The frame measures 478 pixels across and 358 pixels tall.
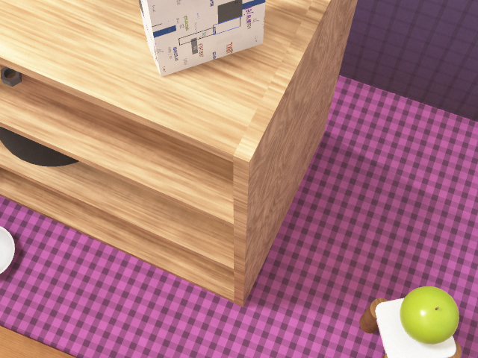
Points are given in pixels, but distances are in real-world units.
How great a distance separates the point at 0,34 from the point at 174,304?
0.522 meters

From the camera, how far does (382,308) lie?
92.0 centimetres

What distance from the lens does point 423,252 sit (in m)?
1.044

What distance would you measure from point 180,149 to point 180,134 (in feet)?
0.558

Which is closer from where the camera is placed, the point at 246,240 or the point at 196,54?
the point at 196,54

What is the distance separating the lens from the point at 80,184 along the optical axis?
894 mm

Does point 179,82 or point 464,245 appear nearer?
point 179,82

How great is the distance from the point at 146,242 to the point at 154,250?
1.8 cm

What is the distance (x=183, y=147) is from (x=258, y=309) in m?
0.359

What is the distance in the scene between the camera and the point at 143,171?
72.6cm

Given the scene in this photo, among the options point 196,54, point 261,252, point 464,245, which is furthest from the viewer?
point 464,245

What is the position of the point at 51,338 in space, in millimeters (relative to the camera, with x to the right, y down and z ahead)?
(-261, 222, 992)

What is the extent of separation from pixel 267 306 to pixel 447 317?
26.2cm

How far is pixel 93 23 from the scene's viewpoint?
603mm

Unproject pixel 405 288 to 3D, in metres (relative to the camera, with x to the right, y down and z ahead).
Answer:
(0.238, 0.157, 1.023)

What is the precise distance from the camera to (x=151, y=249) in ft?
3.377

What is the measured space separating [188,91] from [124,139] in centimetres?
18.2

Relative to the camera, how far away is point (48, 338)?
0.992 m

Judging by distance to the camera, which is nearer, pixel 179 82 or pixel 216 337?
pixel 179 82

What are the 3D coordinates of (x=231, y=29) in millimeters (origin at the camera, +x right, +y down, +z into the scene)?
(-6, -117, 560)

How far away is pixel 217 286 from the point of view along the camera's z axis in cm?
100.8

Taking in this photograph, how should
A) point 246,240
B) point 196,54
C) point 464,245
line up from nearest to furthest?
1. point 196,54
2. point 246,240
3. point 464,245

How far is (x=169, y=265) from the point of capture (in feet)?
3.346
